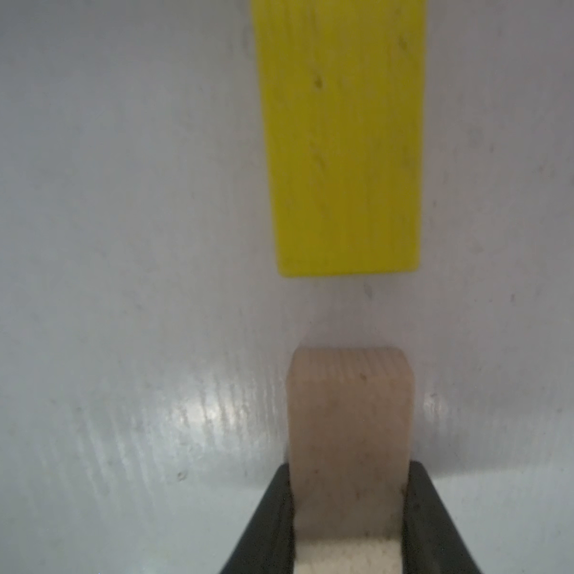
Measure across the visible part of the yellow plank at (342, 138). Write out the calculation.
Actual size ≈ 3.0 cm
Edge pixels: (264, 138), (422, 138)
Apparent size = 422 - 264 = 158 px
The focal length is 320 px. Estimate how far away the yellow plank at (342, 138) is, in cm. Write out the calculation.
Depth = focal length · actual size / apparent size = 320 · 3.0 / 158 = 6.1 cm
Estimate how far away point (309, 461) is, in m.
0.075
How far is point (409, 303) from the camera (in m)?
0.080
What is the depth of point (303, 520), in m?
0.078
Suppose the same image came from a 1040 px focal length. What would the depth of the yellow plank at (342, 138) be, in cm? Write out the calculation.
Depth = focal length · actual size / apparent size = 1040 · 3.0 / 158 = 19.7 cm
